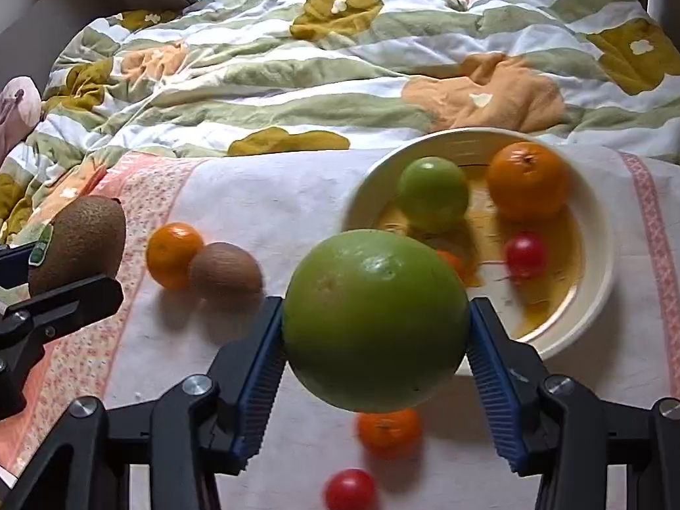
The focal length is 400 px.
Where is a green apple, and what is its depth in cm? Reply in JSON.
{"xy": [376, 314], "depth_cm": 8.9}
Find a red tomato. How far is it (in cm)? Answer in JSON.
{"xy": [350, 492], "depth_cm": 18.5}
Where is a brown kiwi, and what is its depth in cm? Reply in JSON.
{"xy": [87, 240], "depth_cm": 13.1}
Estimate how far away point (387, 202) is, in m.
0.322
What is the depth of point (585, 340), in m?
0.231
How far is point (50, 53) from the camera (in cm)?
101.8
